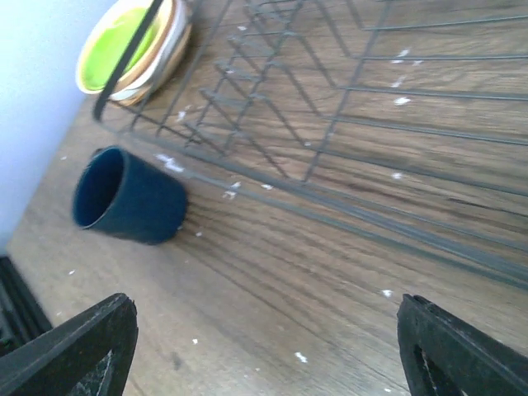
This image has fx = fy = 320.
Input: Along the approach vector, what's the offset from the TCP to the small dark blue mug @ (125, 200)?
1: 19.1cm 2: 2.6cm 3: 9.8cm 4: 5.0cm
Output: 1: 19.1cm
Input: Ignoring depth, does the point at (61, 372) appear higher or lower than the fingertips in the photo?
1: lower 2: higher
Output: 1: lower
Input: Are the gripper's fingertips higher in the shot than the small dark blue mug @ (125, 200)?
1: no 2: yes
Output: 1: no
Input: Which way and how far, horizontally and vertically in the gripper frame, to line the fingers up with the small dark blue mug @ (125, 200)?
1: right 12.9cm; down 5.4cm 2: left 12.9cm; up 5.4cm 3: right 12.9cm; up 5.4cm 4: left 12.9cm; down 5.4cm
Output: 4: left 12.9cm; down 5.4cm
